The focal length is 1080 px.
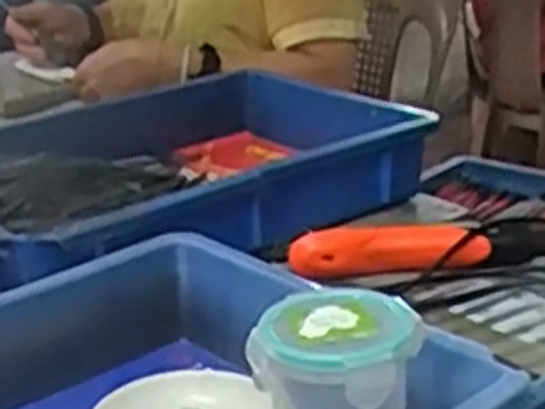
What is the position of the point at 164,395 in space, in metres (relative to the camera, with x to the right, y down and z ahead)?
(-0.066, 0.115, 0.651)

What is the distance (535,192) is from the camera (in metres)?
1.364

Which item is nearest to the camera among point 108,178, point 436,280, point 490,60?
point 436,280

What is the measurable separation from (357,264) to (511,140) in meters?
1.504

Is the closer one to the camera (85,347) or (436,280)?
(85,347)

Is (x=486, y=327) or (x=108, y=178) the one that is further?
(x=108, y=178)

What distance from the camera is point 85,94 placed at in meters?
1.231

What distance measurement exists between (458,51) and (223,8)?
1088mm

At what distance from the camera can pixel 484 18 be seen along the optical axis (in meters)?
2.201

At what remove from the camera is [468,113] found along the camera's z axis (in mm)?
2314

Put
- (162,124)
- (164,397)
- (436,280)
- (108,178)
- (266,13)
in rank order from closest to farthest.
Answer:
1. (164,397)
2. (436,280)
3. (108,178)
4. (162,124)
5. (266,13)

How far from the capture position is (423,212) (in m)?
0.981

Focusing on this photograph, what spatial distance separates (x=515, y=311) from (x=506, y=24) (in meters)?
1.474

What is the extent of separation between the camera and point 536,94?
7.248ft

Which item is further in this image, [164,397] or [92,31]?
[92,31]

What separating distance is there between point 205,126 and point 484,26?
118.5cm

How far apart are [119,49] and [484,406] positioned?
809 millimetres

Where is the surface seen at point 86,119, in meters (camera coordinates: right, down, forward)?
(-0.188, -0.086, 1.091)

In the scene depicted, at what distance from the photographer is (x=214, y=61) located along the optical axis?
1256 mm

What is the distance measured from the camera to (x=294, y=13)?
4.222 ft

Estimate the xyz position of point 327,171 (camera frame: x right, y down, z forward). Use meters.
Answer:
(0.045, -0.027, 0.903)

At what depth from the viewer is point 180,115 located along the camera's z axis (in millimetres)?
1147

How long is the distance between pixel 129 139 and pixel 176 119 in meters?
0.055
